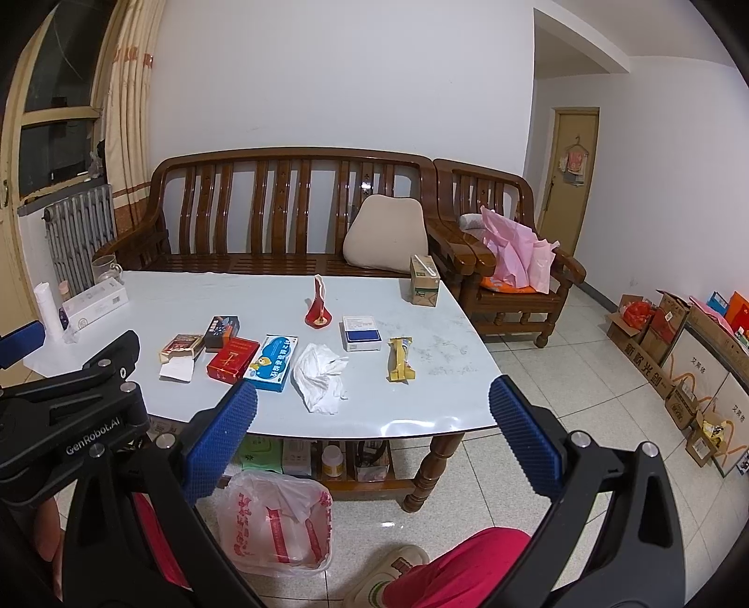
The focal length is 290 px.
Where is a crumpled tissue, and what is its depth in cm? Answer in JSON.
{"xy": [321, 377], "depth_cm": 38.6}
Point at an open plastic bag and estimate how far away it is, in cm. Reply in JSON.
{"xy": [276, 522], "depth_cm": 55.5}
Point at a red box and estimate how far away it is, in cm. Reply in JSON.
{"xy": [233, 359], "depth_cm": 40.6}
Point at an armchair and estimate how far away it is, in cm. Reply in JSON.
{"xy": [516, 303], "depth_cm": 123.2}
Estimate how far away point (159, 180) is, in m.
1.217
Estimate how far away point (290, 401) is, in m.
0.379
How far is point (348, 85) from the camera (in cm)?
126.8
